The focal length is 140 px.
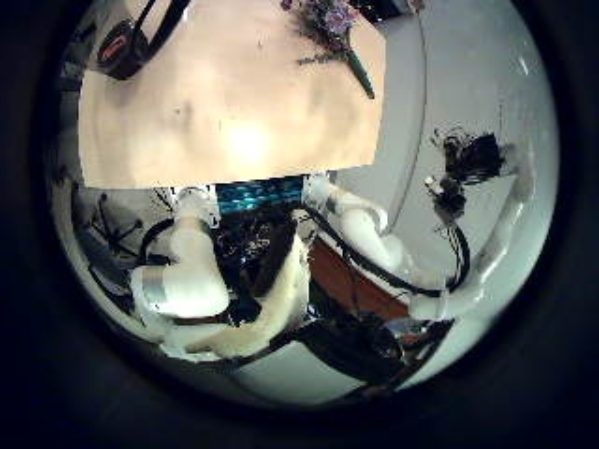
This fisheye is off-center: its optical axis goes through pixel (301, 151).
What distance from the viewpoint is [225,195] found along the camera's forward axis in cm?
40.3

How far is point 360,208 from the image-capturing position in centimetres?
38.6

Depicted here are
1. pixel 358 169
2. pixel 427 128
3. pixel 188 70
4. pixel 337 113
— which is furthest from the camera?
pixel 358 169

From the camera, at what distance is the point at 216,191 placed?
0.384 meters

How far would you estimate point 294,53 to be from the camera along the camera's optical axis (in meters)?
0.368

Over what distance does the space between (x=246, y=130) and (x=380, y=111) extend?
708 mm

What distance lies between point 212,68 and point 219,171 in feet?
0.845

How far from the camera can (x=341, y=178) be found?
152.5 centimetres

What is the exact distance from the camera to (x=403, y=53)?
2.863 feet

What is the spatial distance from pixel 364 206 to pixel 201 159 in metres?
0.464

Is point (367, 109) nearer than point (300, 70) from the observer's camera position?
No

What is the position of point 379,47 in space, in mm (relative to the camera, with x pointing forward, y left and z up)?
(591, -418, 566)

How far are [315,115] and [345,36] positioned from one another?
0.960 ft

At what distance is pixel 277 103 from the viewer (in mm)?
384

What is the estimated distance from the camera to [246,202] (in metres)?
0.449

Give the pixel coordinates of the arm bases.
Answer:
[188,281]

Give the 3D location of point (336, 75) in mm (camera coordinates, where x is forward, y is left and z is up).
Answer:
(474, -126, 281)

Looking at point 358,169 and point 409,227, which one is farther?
point 358,169
